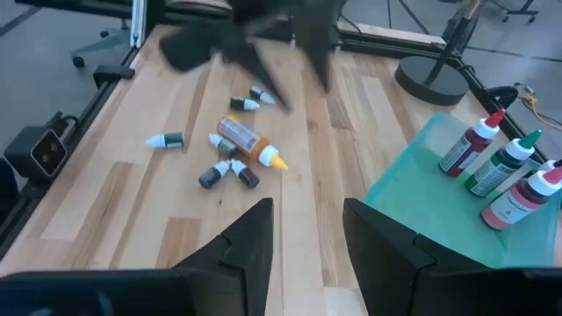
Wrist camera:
> Judging by depth only, is point column 89, row 17 nearer to the viewer than the orange bottle @ column 243, row 139?
No.
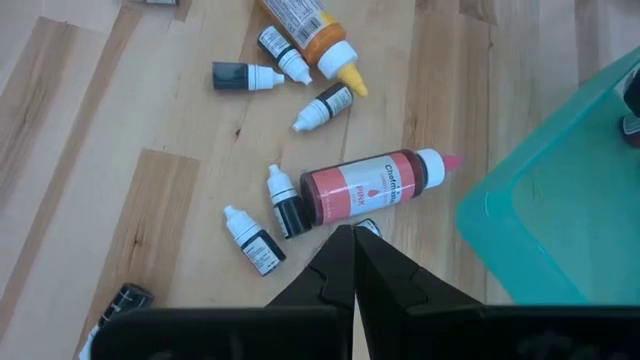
> Judging by depth only, is the orange bottle @ column 305, row 21 nearer to the viewer than point column 398, row 101?
Yes.
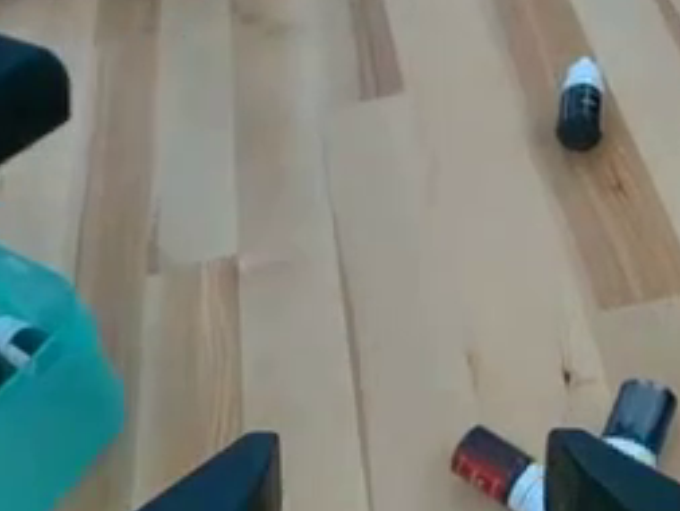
> Judging by depth only, is point column 235, row 25 nearer to the viewer than the loose bottles @ column 495, row 474?
No.
